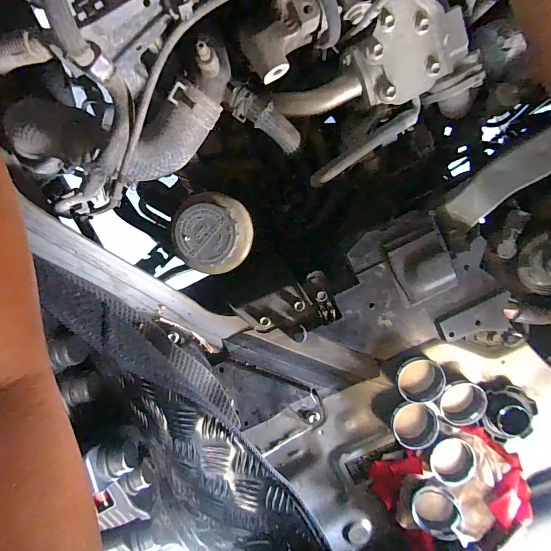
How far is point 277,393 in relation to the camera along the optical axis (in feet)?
1.291

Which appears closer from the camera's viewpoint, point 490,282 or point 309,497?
point 490,282

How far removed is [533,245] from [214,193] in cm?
35.3

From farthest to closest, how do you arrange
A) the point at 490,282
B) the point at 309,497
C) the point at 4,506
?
the point at 309,497 > the point at 490,282 > the point at 4,506

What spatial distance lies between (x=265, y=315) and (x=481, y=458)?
0.305m

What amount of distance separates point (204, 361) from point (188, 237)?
13.4 cm

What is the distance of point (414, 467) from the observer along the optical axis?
15.68 inches

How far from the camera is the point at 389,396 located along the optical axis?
40.5cm

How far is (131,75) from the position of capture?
33.7 centimetres

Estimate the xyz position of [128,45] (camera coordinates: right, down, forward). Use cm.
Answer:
(-12.3, -19.3, 30.5)

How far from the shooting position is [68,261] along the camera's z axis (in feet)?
1.159

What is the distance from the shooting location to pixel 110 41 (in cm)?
29.1

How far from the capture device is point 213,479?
422 millimetres

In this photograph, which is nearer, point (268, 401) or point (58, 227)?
point (58, 227)

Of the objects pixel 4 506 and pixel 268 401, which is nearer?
pixel 4 506

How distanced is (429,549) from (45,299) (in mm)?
495

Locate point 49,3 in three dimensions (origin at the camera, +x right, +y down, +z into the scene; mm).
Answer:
(-156, -187, 251)

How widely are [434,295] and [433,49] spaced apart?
24.2cm

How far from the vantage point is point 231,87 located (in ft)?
1.152

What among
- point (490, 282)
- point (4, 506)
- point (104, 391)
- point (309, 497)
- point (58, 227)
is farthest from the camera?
point (104, 391)

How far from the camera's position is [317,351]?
0.394 meters

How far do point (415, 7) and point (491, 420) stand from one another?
432mm

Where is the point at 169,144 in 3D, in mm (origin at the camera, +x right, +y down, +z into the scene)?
(-103, -126, 348)
